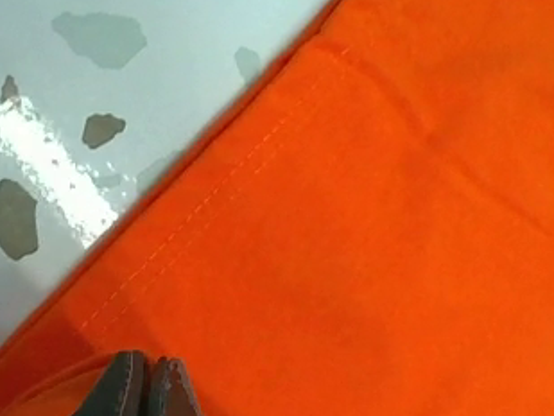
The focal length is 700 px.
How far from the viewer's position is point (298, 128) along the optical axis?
0.709 ft

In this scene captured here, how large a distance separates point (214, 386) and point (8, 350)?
6.6cm

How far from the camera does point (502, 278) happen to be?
274mm

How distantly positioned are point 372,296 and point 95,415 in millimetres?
151

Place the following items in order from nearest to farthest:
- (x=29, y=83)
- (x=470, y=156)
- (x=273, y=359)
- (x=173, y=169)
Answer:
(x=29, y=83) < (x=173, y=169) < (x=273, y=359) < (x=470, y=156)

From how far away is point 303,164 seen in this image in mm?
219

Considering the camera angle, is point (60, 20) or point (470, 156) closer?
point (60, 20)

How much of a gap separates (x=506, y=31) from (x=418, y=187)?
0.062 meters

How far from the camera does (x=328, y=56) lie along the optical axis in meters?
0.218

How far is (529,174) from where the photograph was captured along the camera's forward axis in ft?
0.892

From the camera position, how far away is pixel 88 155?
0.600 feet

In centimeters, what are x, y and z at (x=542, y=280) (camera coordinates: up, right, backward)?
(-2.9, 10.3, -28.6)

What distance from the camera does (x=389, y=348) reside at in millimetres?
249

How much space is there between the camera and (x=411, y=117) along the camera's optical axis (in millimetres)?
238

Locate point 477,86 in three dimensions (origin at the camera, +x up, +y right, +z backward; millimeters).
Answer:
(41, 67, -251)

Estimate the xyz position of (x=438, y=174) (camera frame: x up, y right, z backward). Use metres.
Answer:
(0.011, 0.054, -0.249)

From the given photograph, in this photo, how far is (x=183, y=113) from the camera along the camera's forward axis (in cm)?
19.6

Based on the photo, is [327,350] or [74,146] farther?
[327,350]

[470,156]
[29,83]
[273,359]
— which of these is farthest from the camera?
[470,156]

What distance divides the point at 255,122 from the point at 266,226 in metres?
0.032

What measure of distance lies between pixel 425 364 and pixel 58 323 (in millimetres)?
138

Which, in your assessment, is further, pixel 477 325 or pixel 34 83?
pixel 477 325
